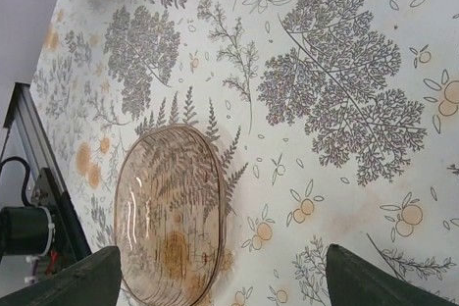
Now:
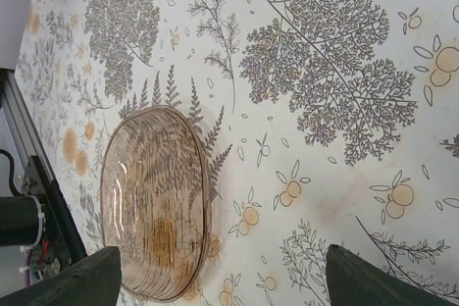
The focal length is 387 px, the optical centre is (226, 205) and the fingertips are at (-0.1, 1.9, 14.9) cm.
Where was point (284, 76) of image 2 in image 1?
[301, 101]
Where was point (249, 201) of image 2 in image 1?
[263, 217]
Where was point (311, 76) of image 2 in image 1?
[326, 102]
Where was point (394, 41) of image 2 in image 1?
[406, 73]
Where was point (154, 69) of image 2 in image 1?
[172, 89]
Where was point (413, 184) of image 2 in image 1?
[422, 205]
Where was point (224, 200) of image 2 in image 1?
[238, 216]
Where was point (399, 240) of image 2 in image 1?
[408, 257]
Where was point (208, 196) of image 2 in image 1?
[223, 211]
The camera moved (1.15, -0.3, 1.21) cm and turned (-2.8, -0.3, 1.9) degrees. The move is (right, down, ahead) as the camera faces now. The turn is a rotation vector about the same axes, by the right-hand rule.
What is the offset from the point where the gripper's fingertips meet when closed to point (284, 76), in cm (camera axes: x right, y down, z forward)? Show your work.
Match in image 1: (301, 101)
Lens distortion: small
With the camera's turn undone = (301, 101) rotated by (2.8, 0.3, -1.9) degrees = (300, 78)
Shift in x = 300 − 284 = 16 px
Pixels from centre = 300 − 226 = 74 px
Depth = (focal length × move right − pixels from centre × move ahead) / shift = (387 × 1.15 − 74 × 1.21) / 16 = (445.05 − 89.54) / 16 = 355.51 / 16 = 22.2 cm
Right of the camera = (x − centre x) × depth / focal length = (284 − 226) × 22.2 / 387 = 3.3 cm
Down from the camera = (y − centre y) × depth / focal length = (76 − 205) × 22.2 / 387 = -7.4 cm
Offset = (right, down, depth) − fingertips = (3.3, -7.4, 22.2) − (-0.1, 1.9, 14.9) = (3.4, -9.3, 7.3) cm
Between the fingers? no
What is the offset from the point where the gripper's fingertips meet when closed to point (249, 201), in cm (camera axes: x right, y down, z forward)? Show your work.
Match in image 1: (263, 217)
Lens distortion: small
With the camera's turn undone = (263, 217) rotated by (2.8, 0.3, -1.9) degrees = (265, 197)
Shift in x = 265 − 249 = 16 px
Pixels from centre = 265 − 226 = 39 px
Depth = (focal length × move right − pixels from centre × move ahead) / shift = (387 × 1.15 − 39 × 1.21) / 16 = (445.05 − 47.19) / 16 = 397.86 / 16 = 24.9 cm
Right of the camera = (x − centre x) × depth / focal length = (249 − 226) × 24.9 / 387 = 1.5 cm
Down from the camera = (y − centre y) × depth / focal length = (201 − 205) × 24.9 / 387 = -0.3 cm
Offset = (right, down, depth) − fingertips = (1.5, -0.3, 24.9) − (-0.1, 1.9, 14.9) = (1.6, -2.2, 10.0) cm
Between the fingers? no
